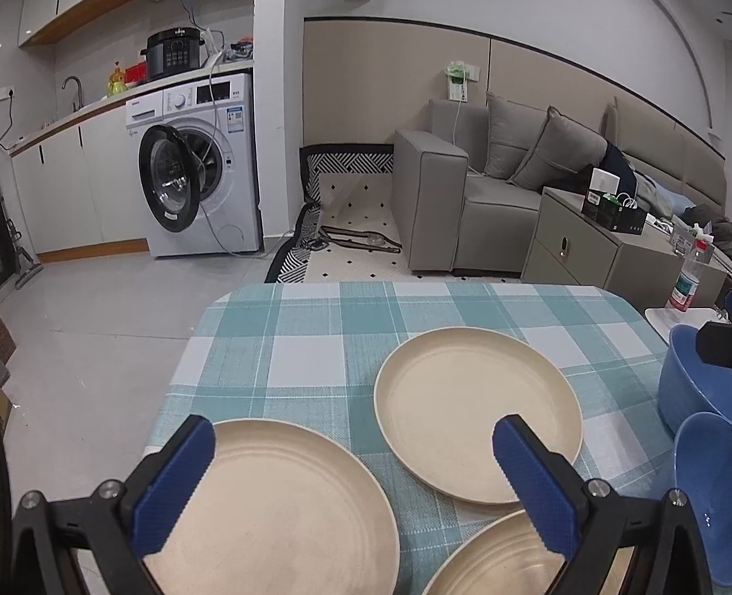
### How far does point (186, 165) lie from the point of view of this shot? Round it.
103 cm

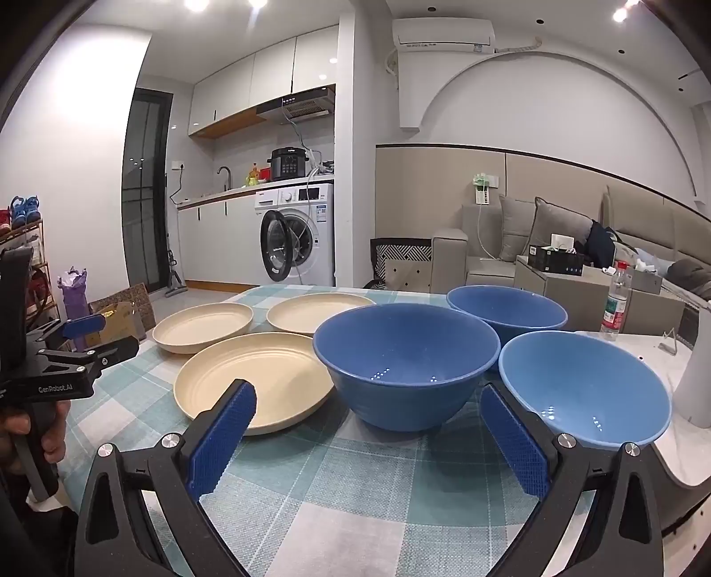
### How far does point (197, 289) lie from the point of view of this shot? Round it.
238 cm

